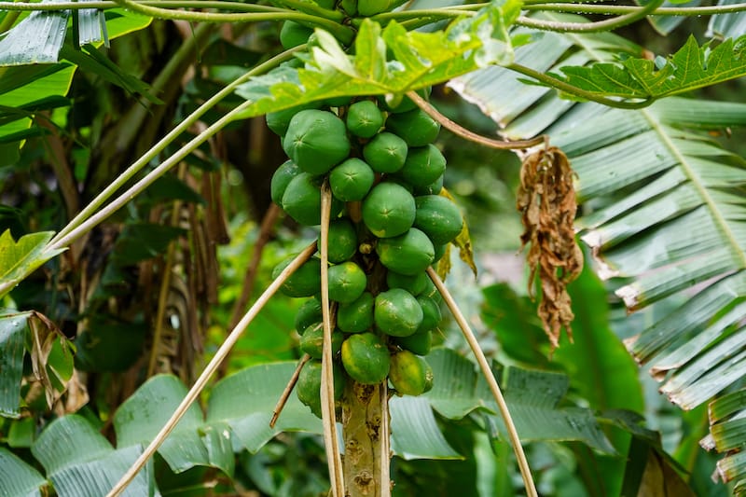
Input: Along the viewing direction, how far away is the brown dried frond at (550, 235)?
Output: The brown dried frond at (550, 235) sits about 2523 millimeters away.
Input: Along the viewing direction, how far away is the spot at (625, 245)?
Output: The spot at (625, 245) sits about 2964 millimeters away.
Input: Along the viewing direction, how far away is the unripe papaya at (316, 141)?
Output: The unripe papaya at (316, 141) sits about 1954 millimeters away.
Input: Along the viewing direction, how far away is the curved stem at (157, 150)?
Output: The curved stem at (157, 150) sits about 2103 millimeters away.
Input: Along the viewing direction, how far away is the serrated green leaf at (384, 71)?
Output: The serrated green leaf at (384, 71) sits about 1831 millimeters away.
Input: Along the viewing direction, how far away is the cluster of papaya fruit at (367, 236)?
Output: The cluster of papaya fruit at (367, 236) sits about 2110 millimeters away.
